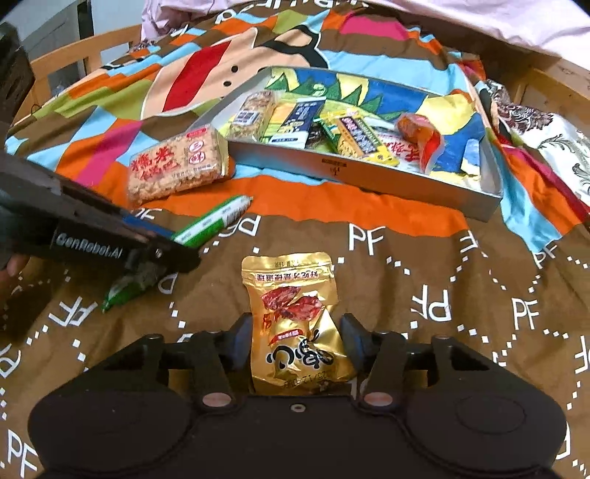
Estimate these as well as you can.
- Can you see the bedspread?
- yes
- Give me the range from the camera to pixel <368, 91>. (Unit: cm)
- 38.0 cm
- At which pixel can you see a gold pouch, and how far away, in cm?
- <295, 324>, 13.3 cm
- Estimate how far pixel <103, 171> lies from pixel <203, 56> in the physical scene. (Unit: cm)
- 29.6 cm
